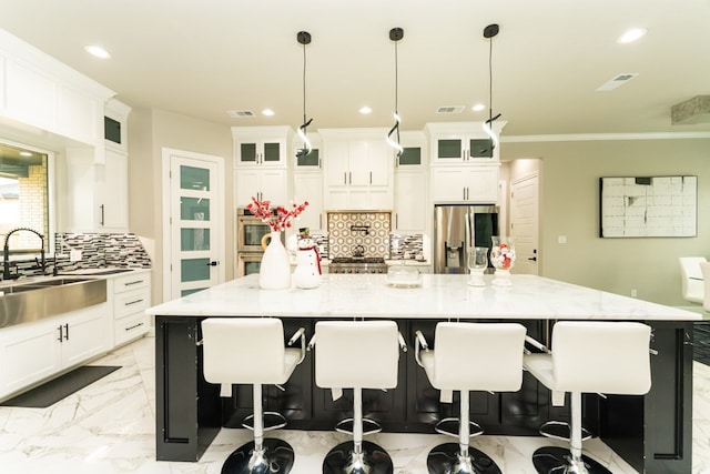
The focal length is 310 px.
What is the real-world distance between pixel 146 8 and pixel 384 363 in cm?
272

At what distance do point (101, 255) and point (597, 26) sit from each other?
5.32m

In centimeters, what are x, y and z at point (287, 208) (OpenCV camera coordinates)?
(-100, -43, 463)

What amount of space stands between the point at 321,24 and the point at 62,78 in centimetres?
251

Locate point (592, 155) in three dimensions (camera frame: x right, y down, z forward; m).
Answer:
(3.69, -1.25, 4.82)

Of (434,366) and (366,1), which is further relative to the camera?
(366,1)

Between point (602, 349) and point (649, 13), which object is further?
point (649, 13)

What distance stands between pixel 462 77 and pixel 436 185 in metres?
1.63

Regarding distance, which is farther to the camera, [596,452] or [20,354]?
[20,354]

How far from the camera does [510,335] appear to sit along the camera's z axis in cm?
139

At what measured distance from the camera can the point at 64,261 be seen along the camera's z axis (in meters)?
3.44

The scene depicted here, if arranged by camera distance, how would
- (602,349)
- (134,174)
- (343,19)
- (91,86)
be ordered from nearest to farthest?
(602,349)
(343,19)
(91,86)
(134,174)

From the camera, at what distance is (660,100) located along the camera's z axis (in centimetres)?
357

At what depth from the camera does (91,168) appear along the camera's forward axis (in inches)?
133

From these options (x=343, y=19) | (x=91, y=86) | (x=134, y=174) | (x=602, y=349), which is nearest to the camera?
(x=602, y=349)

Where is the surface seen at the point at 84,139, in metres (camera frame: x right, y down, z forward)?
(-2.72, -0.98, 3.13)

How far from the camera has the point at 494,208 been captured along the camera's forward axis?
14.0ft

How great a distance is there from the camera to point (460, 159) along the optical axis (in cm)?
441

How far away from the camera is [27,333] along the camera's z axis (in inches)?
95.3

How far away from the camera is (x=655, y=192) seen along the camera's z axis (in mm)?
4711

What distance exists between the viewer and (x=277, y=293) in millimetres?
2021

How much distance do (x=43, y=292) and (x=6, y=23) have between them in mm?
2002

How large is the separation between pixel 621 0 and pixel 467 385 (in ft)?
8.62
